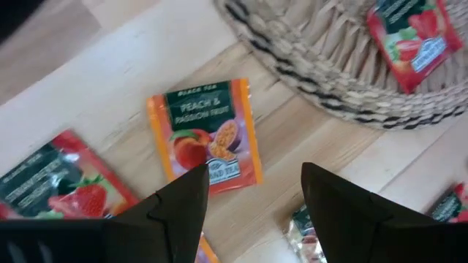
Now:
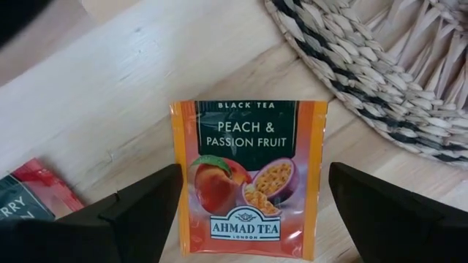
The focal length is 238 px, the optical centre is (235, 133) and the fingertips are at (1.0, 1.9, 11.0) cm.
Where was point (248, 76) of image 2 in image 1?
[216, 65]
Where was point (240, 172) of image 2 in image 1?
[205, 135]
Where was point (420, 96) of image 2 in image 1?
[339, 76]
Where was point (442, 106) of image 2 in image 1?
[355, 83]
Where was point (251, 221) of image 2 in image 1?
[220, 168]
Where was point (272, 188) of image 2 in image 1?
[227, 141]
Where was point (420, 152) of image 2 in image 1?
[343, 116]
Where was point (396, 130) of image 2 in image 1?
[325, 101]
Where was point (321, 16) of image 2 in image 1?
[264, 22]
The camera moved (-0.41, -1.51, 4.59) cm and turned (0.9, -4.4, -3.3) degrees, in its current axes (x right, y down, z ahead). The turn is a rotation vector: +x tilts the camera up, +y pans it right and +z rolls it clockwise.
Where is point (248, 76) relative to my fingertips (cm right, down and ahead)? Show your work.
In image 1: (216, 65)
Lens distortion: small
With the camera's turn undone = (216, 65) rotated by (-0.9, 4.4, 3.3) degrees = (238, 69)
Parallax in x = 238 - 248 = -10 px
Pixels from centre = 238 - 235 = 3 px
Depth = (focal length * move right - pixels from centre * move ahead) / parallax = (238 * (-0.41) - 3 * 4.59) / (-10) = (-97.58 - 13.77) / (-10) = -111.35 / (-10) = 11.1 cm
Right of the camera = (x - centre x) * depth / focal length = (248 - 235) * 11.1 / 238 = 0.6 cm
Down from the camera = (y - centre y) * depth / focal length = (76 - 133) * 11.1 / 238 = -2.7 cm
From the fingertips = (right, down, depth) - fingertips = (0.6, -2.7, 11.1) - (1.0, 1.9, 11.0) = (-0.4, -4.6, 0.1) cm
If I closed now, would that point be between the fingertips? no
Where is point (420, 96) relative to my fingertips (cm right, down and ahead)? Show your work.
In image 1: (339, 76)
Lens distortion: small
With the camera's turn undone = (339, 76) rotated by (-0.9, 4.4, 3.3) degrees = (364, 85)
Parallax in x = 364 - 420 = -56 px
Pixels from centre = 364 - 235 = 129 px
Depth = (focal length * move right - pixels from centre * move ahead) / parallax = (238 * (-0.41) - 129 * 4.59) / (-56) = (-97.58 - 592.11) / (-56) = -689.69 / (-56) = 12.3 cm
Right of the camera = (x - centre x) * depth / focal length = (420 - 235) * 12.3 / 238 = 9.6 cm
Down from the camera = (y - centre y) * depth / focal length = (96 - 133) * 12.3 / 238 = -1.9 cm
From the fingertips = (right, down, depth) - fingertips = (9.6, -1.9, 12.3) - (1.0, 1.9, 11.0) = (8.6, -3.8, 1.3) cm
If I closed now, would that point be between the fingertips? no
